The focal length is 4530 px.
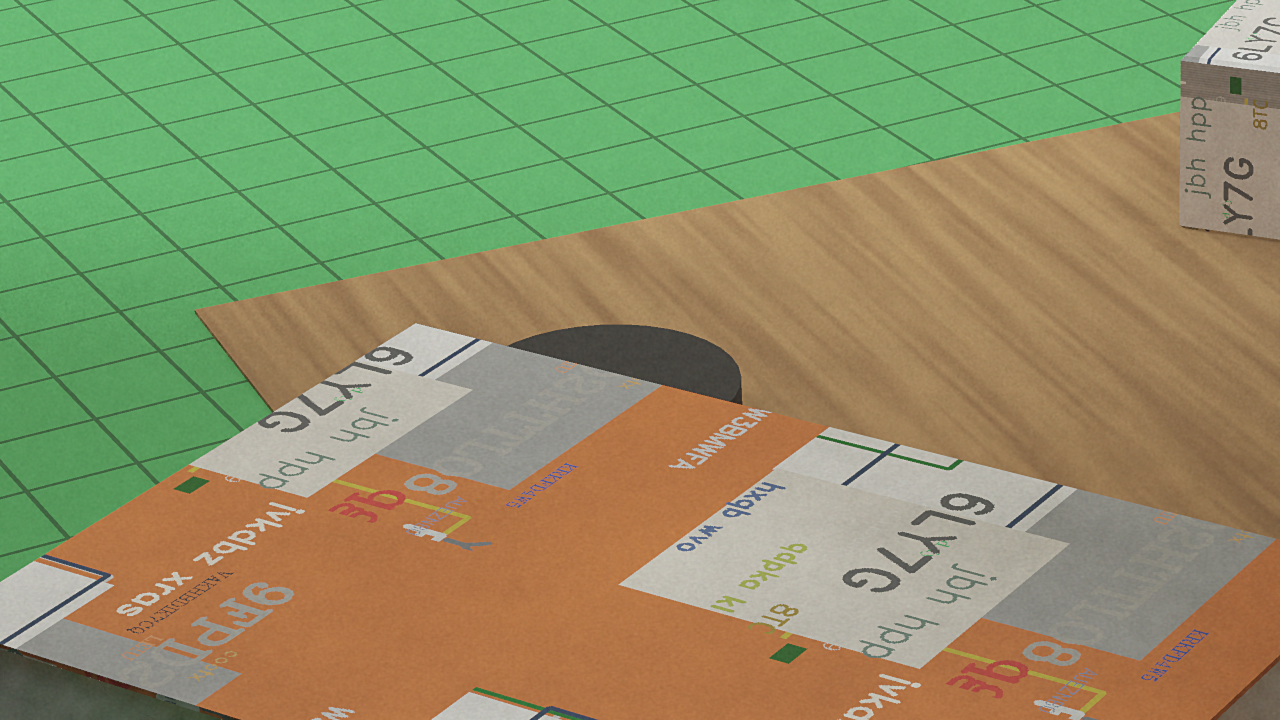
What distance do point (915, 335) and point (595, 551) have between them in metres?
0.164

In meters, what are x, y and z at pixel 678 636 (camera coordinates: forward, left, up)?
(0.694, -0.006, -0.042)

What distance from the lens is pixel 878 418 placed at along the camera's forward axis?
838mm

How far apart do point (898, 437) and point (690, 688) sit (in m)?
0.160

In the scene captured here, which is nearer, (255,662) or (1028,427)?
(255,662)

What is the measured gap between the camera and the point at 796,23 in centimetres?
102.5

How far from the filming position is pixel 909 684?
67.8cm

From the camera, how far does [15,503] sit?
82.4cm

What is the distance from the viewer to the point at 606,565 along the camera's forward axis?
71.7 centimetres

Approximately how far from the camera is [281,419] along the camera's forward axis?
77.0cm

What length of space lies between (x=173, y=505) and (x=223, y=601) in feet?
0.117

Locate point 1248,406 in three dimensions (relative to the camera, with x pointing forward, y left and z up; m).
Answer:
(0.835, -0.112, -0.009)

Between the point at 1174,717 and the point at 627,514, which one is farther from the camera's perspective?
the point at 627,514

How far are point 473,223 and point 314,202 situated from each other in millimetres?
37

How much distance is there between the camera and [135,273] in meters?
0.915

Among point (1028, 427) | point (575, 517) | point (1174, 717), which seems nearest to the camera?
point (1174, 717)

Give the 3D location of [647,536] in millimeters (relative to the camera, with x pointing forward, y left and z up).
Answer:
(725, -1, -28)

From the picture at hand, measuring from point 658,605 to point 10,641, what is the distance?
0.101 m

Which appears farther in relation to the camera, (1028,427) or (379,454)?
(1028,427)

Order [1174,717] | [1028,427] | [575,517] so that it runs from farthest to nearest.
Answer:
[1028,427] → [575,517] → [1174,717]

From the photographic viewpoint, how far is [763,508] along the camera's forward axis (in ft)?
2.402

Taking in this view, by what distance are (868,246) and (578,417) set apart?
157mm

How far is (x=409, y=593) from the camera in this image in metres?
0.711
